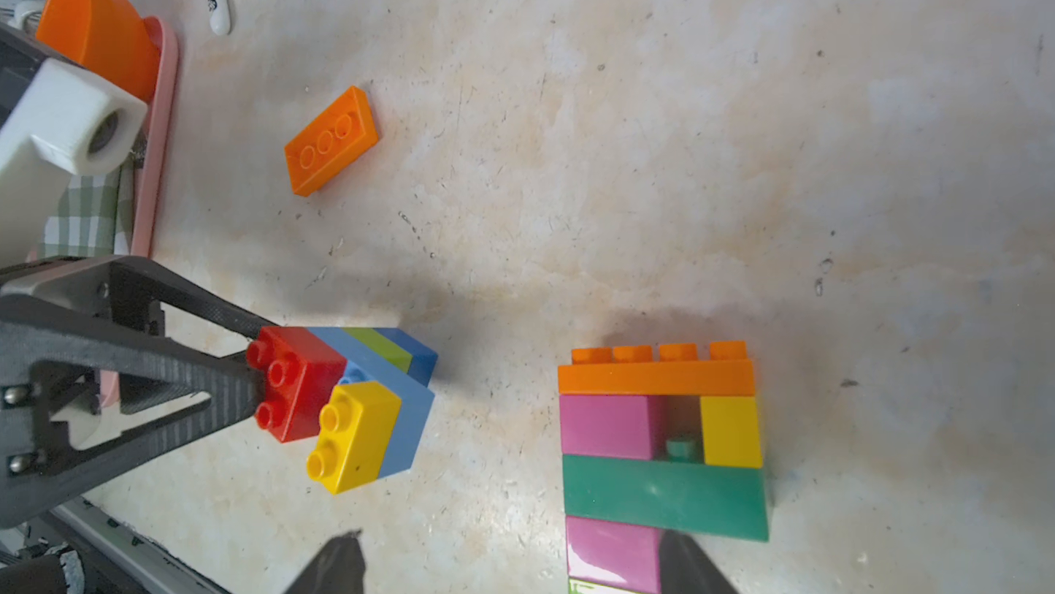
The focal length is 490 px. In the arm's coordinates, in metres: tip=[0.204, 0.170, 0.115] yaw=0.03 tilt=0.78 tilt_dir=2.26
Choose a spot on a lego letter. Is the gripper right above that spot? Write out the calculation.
Lego letter: pixel (661, 489)
Where the gripper would land: (631, 465)
Offset right in the picture ~ 0.009 m
Offset up in the picture ~ -0.005 m
Picture right, in the arm's axes = (cos(yaw), sin(yaw)) = (cos(0.03), sin(0.03)) = (1.000, 0.030)
Picture up, in the arm's axes = (-sin(yaw), cos(yaw)) = (-0.030, 1.000)
Move = offset right * picture right + offset up * picture up = 0.009 * (1.000, 0.030) + (-0.005) * (-0.030, 1.000) = (0.009, -0.005) m
New position = tip + move = (0.204, 0.170) + (0.009, -0.005) = (0.213, 0.165) m
Distance to move = sqrt(0.009**2 + (-0.005)**2) = 0.010 m
Lined up (within 0.02 m)? 0.010 < 0.02, so yes
